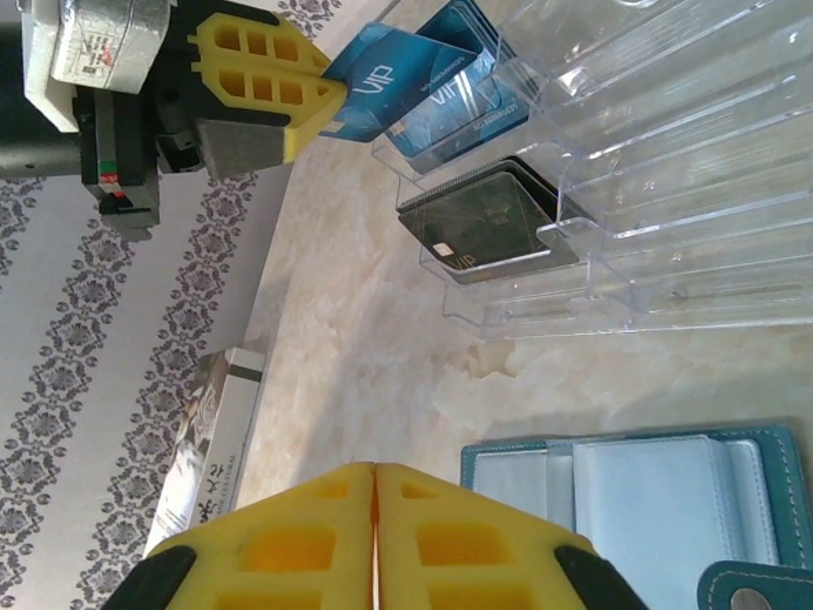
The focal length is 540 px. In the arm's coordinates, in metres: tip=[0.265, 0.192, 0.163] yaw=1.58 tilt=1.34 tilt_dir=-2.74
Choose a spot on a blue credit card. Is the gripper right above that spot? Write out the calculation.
Blue credit card: pixel (376, 90)
Where the gripper would land: (733, 557)
Gap right in the picture ≈ -0.030 m
Gap up in the picture ≈ 0.181 m
Picture right, in the arm's axes = (cos(yaw), sin(yaw)) = (cos(1.58), sin(1.58)) = (-0.009, 1.000)
Picture up, in the arm's axes = (-sin(yaw), cos(yaw)) = (-1.000, -0.009)
Move = gap right × picture right + gap up × picture up = -0.030 × (-0.009, 1.000) + 0.181 × (-1.000, -0.009) = (-0.181, -0.032) m
New position = tip + move = (0.265, 0.192) + (-0.181, -0.032) = (0.084, 0.160) m
Length of the move = √((-0.181)² + (-0.032)²) = 0.184 m
Lined up (within 0.02 m)? 0.184 ≥ 0.02, so no
